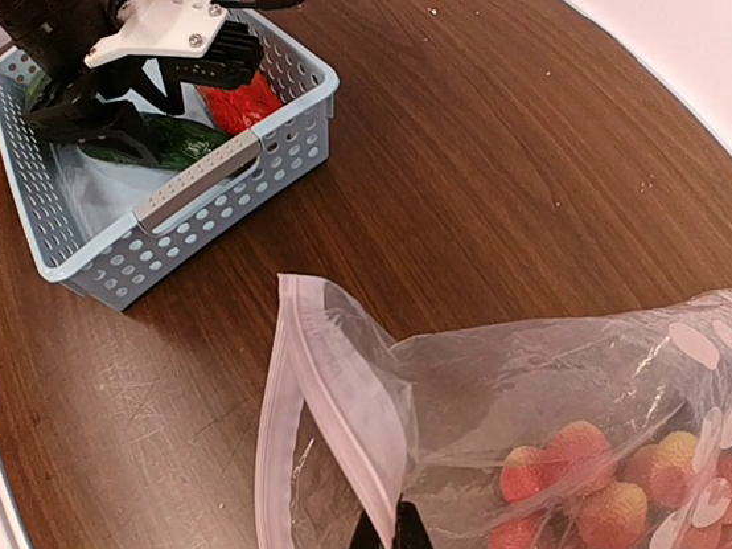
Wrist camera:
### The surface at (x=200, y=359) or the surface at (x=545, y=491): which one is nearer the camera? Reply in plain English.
Of the surface at (x=200, y=359) and the surface at (x=545, y=491), the camera is closer to the surface at (x=545, y=491).

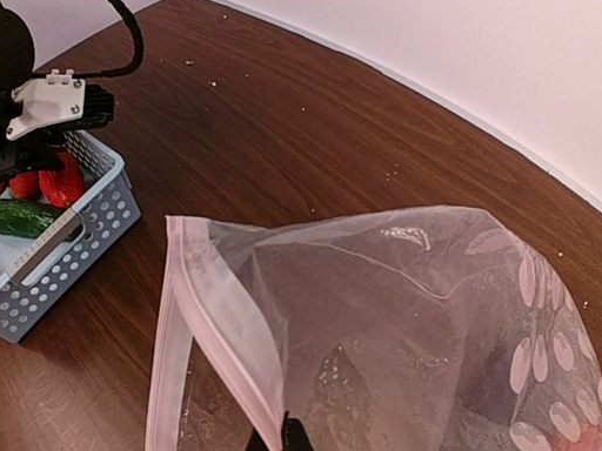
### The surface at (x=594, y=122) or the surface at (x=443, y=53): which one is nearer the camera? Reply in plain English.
Of the surface at (x=594, y=122) and the surface at (x=443, y=53), the camera is closer to the surface at (x=594, y=122).

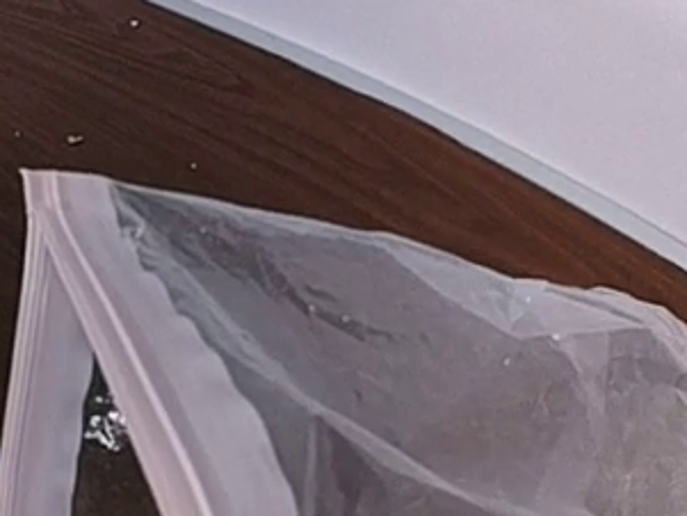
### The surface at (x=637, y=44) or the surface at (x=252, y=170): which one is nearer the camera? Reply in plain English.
Of the surface at (x=637, y=44) and the surface at (x=252, y=170), the camera is closer to the surface at (x=637, y=44).

